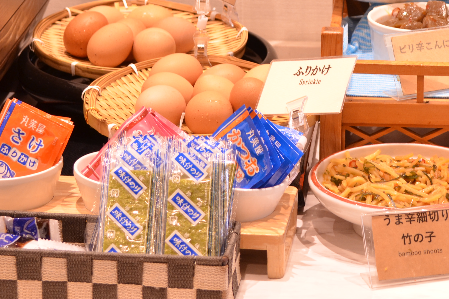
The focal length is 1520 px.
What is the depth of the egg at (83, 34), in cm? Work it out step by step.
Edge pixels: (95, 11), (69, 53)
True size ≈ 5.2 cm
Size in pixels = √((95 − 69)² + (53 − 11)²) = 49 px
Distance from the camera = focal length × true size ÷ size in pixels = 1520 × 5.2 ÷ 49 = 161.3 cm
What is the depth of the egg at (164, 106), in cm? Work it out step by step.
Edge pixels: (140, 94), (184, 110)
True size ≈ 4.4 cm
Size in pixels = √((184 − 140)² + (110 − 94)²) = 47 px
Distance from the camera = focal length × true size ÷ size in pixels = 1520 × 4.4 ÷ 47 = 142.3 cm
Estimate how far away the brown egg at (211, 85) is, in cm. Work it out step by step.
Edge pixels: (194, 84), (232, 88)
True size ≈ 3.6 cm
Size in pixels = √((232 − 194)² + (88 − 84)²) = 38 px
Distance from the camera = focal length × true size ÷ size in pixels = 1520 × 3.6 ÷ 38 = 144.0 cm
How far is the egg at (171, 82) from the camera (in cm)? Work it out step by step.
Edge pixels: (144, 81), (192, 94)
True size ≈ 4.7 cm
Size in pixels = √((192 − 144)² + (94 − 81)²) = 50 px
Distance from the camera = focal length × true size ÷ size in pixels = 1520 × 4.7 ÷ 50 = 142.9 cm
